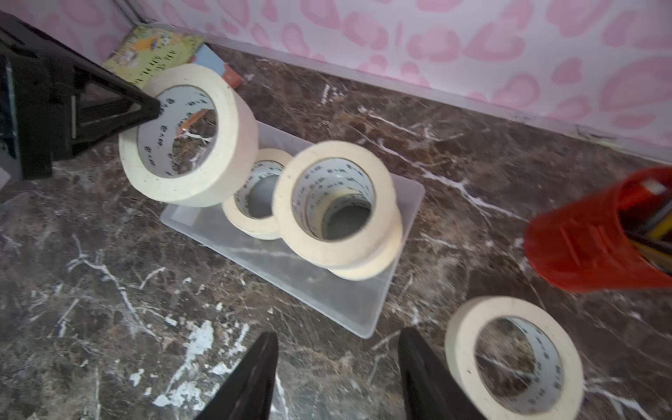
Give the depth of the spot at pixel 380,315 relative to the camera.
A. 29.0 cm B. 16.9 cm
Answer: A
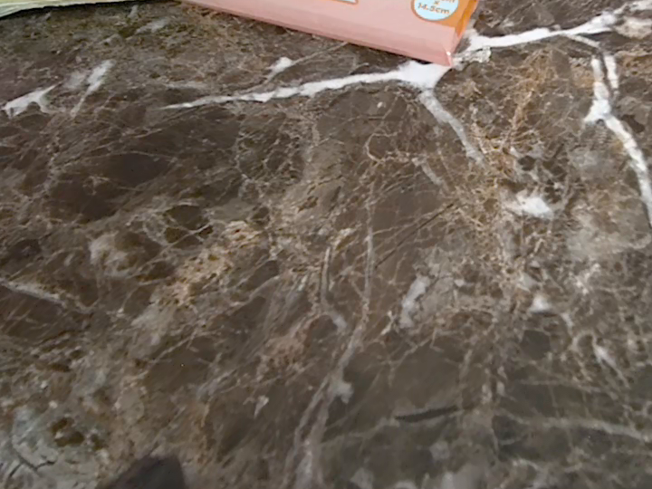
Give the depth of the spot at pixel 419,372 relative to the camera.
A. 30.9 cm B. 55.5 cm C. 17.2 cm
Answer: C
